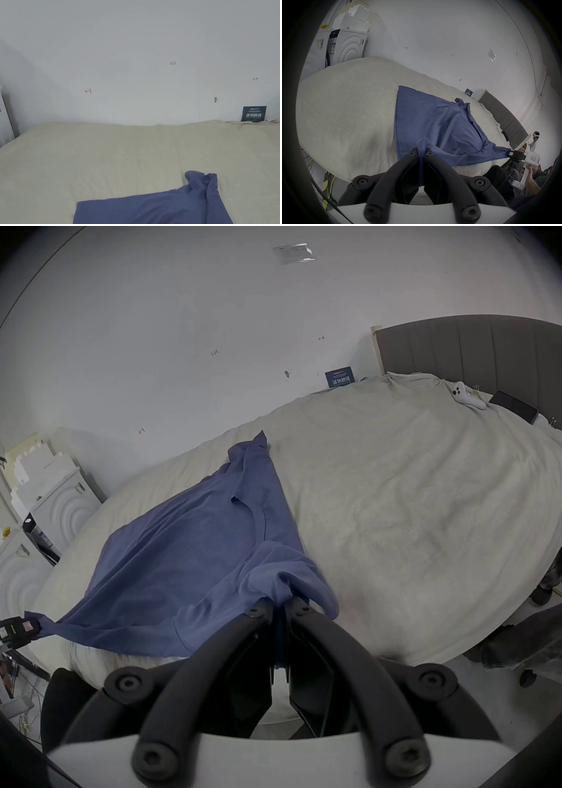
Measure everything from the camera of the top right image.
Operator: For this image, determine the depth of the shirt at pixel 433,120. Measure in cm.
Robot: 34.0 centimeters
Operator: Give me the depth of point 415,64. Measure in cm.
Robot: 108.0 centimeters
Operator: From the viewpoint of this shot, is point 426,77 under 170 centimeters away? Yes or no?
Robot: yes
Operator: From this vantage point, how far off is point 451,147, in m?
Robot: 0.274 meters
